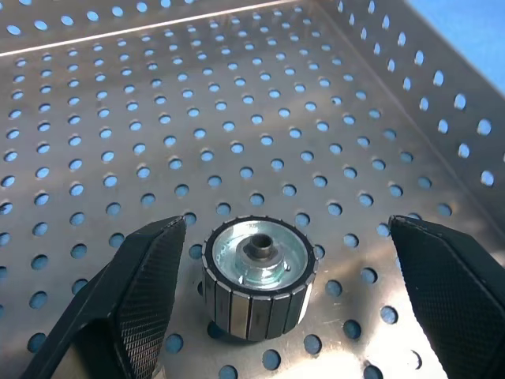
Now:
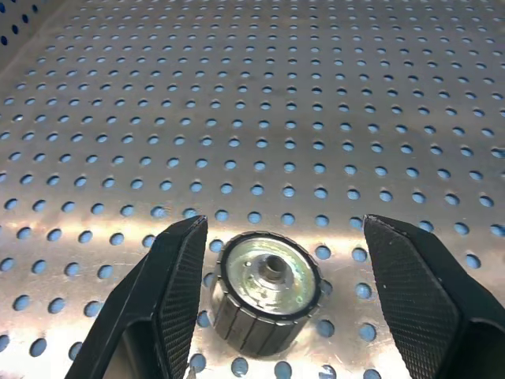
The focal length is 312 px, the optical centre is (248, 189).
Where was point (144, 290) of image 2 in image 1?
on the gripper
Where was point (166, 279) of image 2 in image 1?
on the gripper
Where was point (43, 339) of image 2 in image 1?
out of view
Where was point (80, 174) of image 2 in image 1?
out of view
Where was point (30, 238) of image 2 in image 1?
out of view
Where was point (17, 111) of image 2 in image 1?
out of view
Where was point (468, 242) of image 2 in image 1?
out of view
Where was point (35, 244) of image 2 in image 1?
out of view
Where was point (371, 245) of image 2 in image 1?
on the gripper
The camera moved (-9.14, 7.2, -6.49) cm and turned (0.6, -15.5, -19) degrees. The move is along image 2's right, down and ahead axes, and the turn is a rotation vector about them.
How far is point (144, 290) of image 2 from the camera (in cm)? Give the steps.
In image 1: it moves with the camera, so can't triangulate
Depth ≈ 6.4 cm
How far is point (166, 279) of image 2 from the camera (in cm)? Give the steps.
In image 1: it moves with the camera, so can't triangulate
Depth ≈ 6.7 cm
